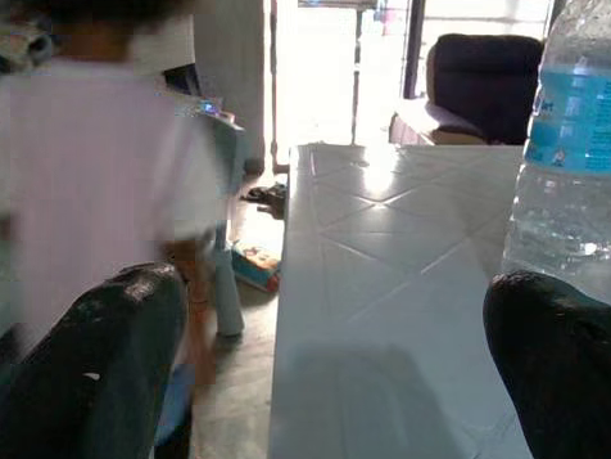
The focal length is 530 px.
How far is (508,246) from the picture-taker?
34.8cm

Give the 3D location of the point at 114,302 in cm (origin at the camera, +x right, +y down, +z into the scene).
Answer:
(-2.8, 1.1, 7.7)

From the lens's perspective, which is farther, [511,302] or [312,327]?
[312,327]

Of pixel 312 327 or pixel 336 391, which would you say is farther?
pixel 312 327

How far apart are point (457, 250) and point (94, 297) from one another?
0.388 metres

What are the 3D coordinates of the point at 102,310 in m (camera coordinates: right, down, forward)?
(-0.029, 0.012, 0.075)

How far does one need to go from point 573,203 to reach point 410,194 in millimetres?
273

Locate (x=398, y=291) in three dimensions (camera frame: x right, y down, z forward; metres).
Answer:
(0.065, 0.043, 0.359)

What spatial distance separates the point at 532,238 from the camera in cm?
32.5

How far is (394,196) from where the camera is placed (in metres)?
0.565

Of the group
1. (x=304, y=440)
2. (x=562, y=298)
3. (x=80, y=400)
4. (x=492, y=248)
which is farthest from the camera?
(x=492, y=248)

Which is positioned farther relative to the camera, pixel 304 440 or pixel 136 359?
pixel 304 440

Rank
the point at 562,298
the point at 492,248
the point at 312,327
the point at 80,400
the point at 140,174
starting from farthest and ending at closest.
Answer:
the point at 140,174
the point at 492,248
the point at 312,327
the point at 562,298
the point at 80,400

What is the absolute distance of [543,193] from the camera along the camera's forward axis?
314 mm

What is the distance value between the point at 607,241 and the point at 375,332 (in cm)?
15.3

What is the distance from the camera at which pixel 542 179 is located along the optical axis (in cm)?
31.4

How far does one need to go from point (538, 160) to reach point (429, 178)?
322 mm

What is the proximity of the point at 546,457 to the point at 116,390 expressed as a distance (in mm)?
66

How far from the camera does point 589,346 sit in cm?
7.0

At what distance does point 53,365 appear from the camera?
6.4cm

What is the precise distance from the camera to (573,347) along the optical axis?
0.073 metres

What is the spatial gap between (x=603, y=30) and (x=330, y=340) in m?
0.219

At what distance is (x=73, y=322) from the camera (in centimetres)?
7.2
